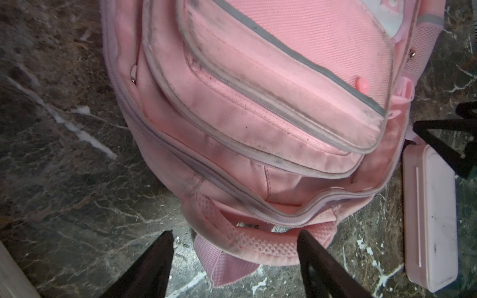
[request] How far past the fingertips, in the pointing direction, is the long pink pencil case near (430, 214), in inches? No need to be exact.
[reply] Roughly 4 in.
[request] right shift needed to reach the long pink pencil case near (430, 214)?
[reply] Yes.
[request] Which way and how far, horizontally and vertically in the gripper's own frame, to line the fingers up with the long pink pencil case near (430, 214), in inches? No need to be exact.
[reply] 11 in to the right and 4 in down.
